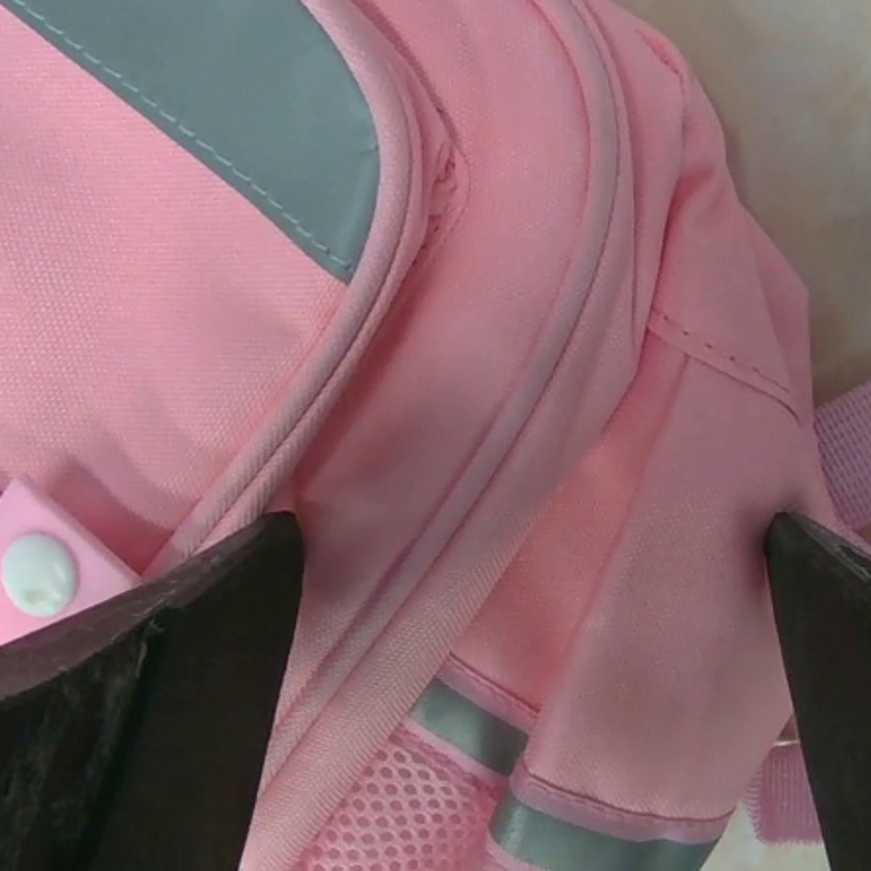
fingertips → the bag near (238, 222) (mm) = 74
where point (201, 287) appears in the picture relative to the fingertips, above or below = above
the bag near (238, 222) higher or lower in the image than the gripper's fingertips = higher
